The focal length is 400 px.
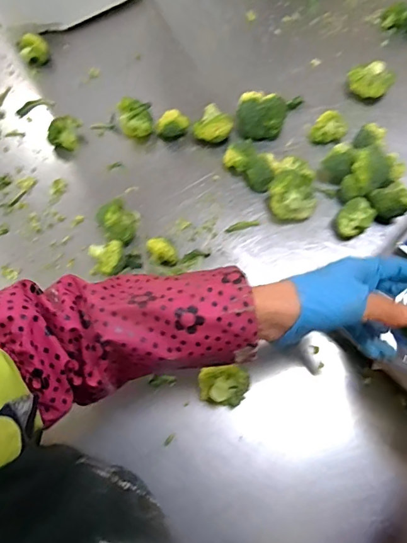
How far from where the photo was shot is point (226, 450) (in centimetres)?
47.9

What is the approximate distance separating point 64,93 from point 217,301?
0.526 m

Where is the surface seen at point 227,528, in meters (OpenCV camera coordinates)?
(0.028, 0.293, 0.453)

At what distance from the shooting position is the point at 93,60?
2.193 feet

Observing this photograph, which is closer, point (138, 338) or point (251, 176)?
point (138, 338)

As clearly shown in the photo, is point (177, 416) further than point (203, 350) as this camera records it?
Yes

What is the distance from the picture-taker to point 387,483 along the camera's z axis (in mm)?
450

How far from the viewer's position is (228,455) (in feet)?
1.565

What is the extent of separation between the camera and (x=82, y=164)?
0.609m

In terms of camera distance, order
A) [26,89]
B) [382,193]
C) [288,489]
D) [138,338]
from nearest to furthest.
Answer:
1. [138,338]
2. [288,489]
3. [382,193]
4. [26,89]

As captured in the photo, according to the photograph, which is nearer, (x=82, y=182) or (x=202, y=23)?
(x=82, y=182)

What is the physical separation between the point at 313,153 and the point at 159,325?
423 millimetres

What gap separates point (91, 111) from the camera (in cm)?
65.2

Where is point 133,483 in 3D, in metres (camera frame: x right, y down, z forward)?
(-0.052, 0.159, 0.298)

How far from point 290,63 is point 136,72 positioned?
25.5 cm

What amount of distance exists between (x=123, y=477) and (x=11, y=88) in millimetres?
641

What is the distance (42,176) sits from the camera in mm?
604

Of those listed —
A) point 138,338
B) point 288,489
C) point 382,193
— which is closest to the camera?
point 138,338

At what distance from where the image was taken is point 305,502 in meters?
0.458

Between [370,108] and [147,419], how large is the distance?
1.832 feet

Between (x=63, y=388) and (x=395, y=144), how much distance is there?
22.21 inches

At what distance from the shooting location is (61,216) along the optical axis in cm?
58.1

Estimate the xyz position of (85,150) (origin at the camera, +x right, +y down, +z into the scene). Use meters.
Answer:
(-0.183, -0.188, 0.619)
